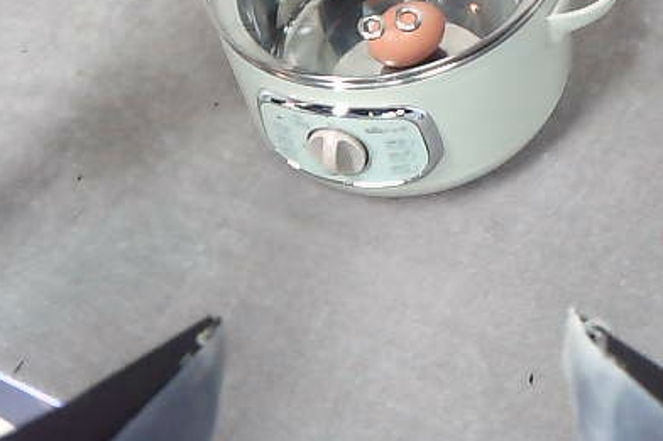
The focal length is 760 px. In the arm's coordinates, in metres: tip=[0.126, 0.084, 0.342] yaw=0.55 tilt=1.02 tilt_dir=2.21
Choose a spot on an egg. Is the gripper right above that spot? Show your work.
Egg: at (408, 34)
Going straight down, the gripper lands: below the picture
Gap right in the picture ~ -0.035 m
Gap up in the picture ~ 0.349 m
Picture right, in the arm's axes = (cos(yaw), sin(yaw)) = (cos(0.55), sin(0.55)) = (0.853, 0.523)
Picture up, in the arm's axes = (-sin(yaw), cos(yaw)) = (-0.523, 0.853)
Move = gap right * picture right + gap up * picture up = -0.035 * (0.853, 0.523) + 0.349 * (-0.523, 0.853) = (-0.212, 0.279) m
Goal = tip + move = (0.126, 0.084) + (-0.212, 0.279) = (-0.086, 0.363) m
Length of the move = sqrt((-0.212)**2 + 0.279**2) = 0.350 m
Lined up (within 0.02 m)? 0.350 >= 0.02, so no
